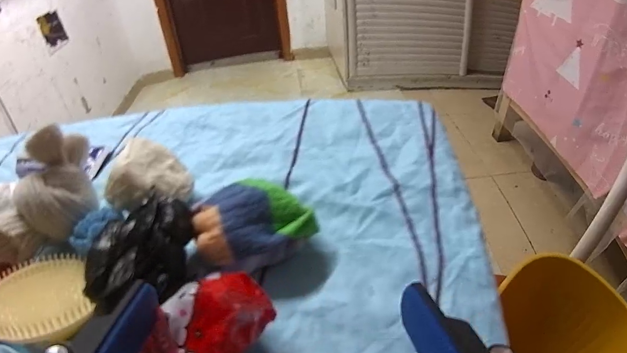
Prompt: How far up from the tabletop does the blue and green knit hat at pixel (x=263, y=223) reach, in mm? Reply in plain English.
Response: Its top is 32 mm up.

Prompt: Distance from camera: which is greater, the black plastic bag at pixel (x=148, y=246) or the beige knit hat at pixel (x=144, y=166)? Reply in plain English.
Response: Probably the beige knit hat.

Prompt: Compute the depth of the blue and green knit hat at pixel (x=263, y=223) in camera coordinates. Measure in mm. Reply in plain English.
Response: About 153 mm.

